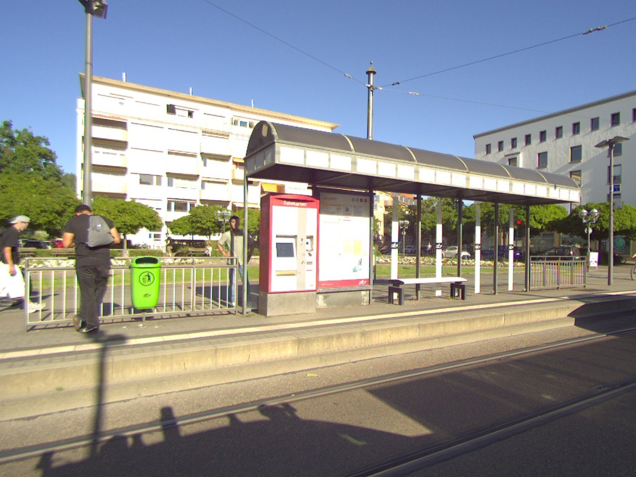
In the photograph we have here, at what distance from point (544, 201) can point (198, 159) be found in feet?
148

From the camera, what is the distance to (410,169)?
6.72 m

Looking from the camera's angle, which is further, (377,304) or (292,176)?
(377,304)

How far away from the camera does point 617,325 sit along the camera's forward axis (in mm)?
7247

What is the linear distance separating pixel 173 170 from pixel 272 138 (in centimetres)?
4592

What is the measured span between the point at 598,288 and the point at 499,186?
5.07 m

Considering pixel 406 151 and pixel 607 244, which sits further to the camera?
pixel 607 244

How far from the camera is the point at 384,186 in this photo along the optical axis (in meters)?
8.07

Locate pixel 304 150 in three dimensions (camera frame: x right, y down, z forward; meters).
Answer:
(-0.20, -1.22, 5.73)

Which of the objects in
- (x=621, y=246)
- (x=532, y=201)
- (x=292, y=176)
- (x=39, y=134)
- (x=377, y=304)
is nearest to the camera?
(x=292, y=176)

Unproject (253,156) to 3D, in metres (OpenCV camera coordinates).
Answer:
(-1.01, -1.25, 6.27)

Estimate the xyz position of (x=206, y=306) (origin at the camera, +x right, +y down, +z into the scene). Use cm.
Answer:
(-205, 120, 732)

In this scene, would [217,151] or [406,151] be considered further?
[217,151]

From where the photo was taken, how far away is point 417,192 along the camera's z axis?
8531 millimetres

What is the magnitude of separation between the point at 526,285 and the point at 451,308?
4820 mm

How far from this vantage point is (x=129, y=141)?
4554cm

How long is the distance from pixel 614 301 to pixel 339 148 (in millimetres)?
7516

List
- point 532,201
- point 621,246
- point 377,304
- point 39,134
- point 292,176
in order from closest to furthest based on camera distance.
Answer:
point 292,176 → point 377,304 → point 532,201 → point 621,246 → point 39,134

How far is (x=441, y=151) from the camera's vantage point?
7505mm

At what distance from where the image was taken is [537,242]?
5114cm

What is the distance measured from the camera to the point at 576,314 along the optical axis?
25.0 ft

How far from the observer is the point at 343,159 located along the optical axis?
238 inches

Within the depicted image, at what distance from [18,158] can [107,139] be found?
28.7 meters
